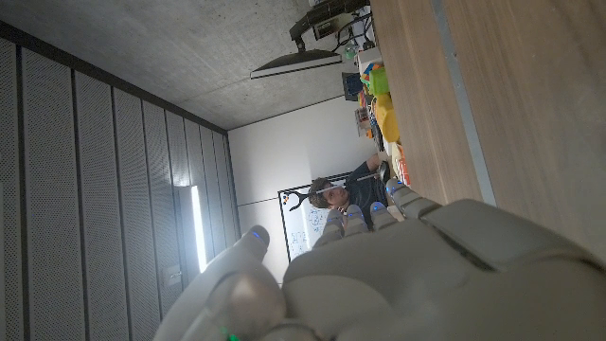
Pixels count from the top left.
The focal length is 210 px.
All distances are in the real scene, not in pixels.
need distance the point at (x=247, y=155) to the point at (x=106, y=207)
1.36 m
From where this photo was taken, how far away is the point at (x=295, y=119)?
2.31 m
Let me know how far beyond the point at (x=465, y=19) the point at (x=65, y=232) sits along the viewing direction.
0.85 m
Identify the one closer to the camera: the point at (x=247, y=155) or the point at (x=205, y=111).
the point at (x=205, y=111)
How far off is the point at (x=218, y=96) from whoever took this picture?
1.80 m
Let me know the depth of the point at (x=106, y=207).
1.21 m
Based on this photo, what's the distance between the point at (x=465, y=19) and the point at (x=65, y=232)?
1.60 m
